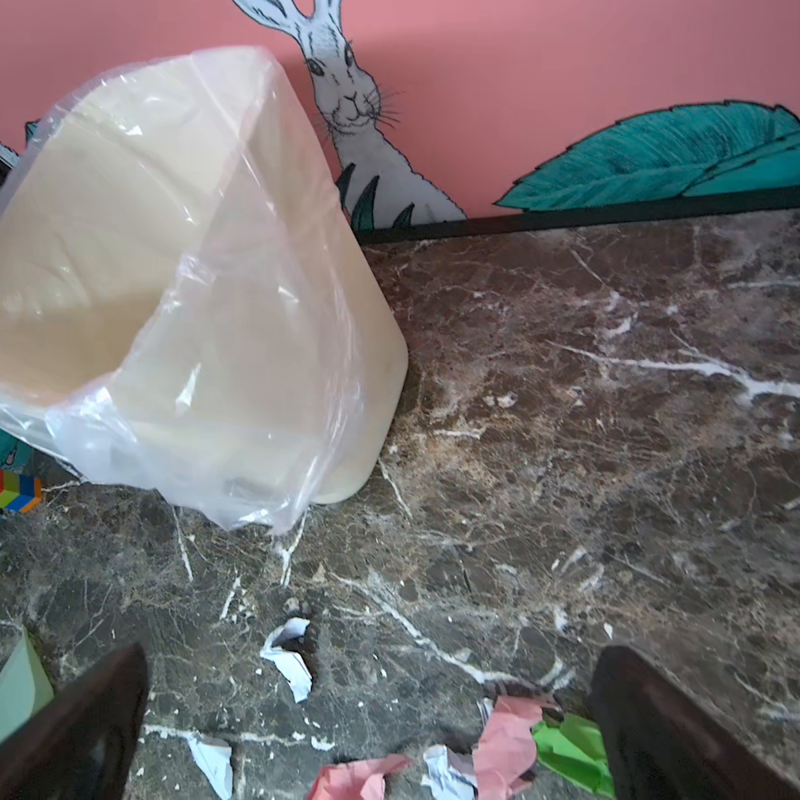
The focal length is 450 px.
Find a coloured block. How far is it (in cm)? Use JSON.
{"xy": [5, 491], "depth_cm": 56.9}
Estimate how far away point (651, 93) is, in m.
0.349
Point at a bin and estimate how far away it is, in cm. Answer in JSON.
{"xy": [175, 312], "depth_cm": 19.0}
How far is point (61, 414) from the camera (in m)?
0.191
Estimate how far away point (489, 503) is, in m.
0.368
